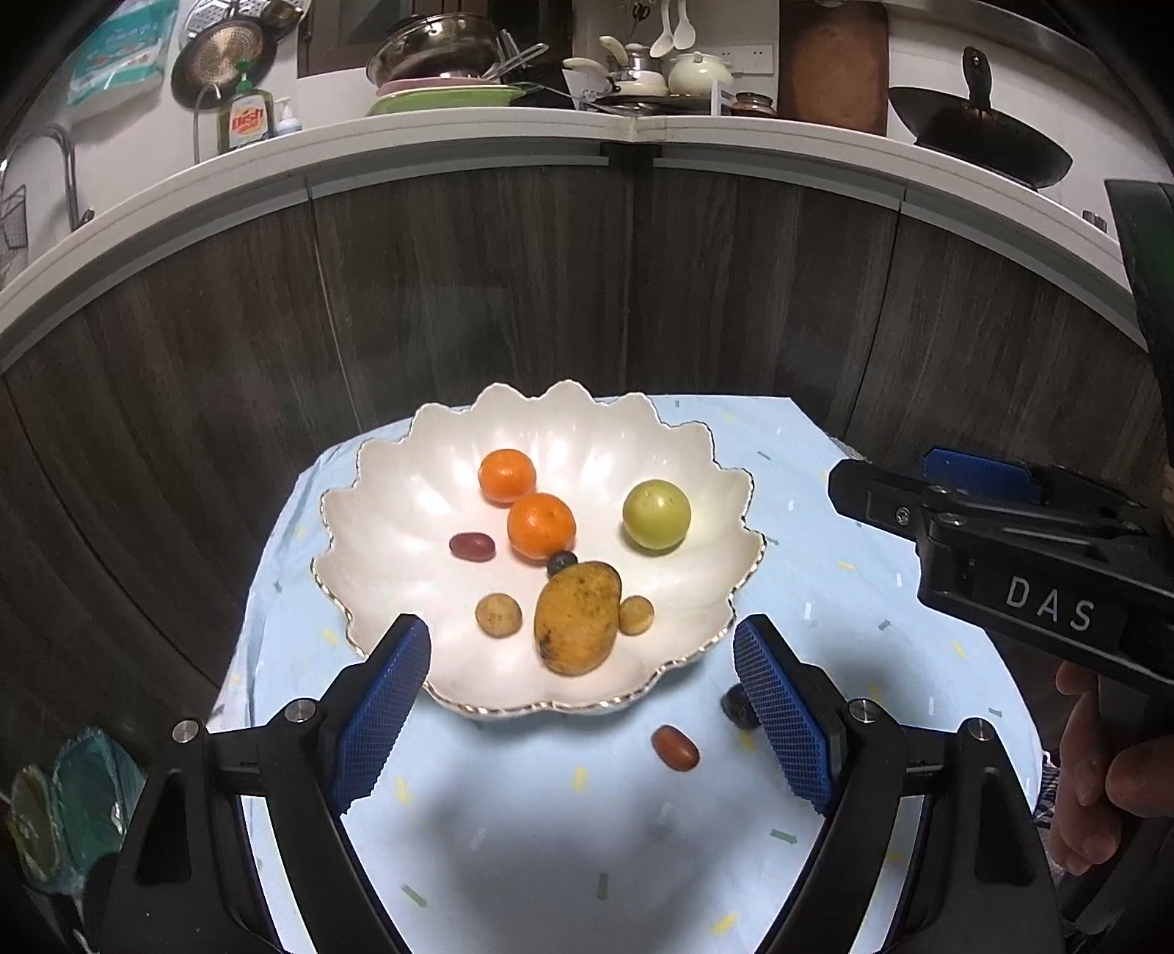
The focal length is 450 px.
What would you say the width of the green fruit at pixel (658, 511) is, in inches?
roughly 1.8 in
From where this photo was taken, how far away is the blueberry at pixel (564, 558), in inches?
Approximately 11.4 in.
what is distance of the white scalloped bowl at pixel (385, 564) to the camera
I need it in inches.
11.3 in from the camera.
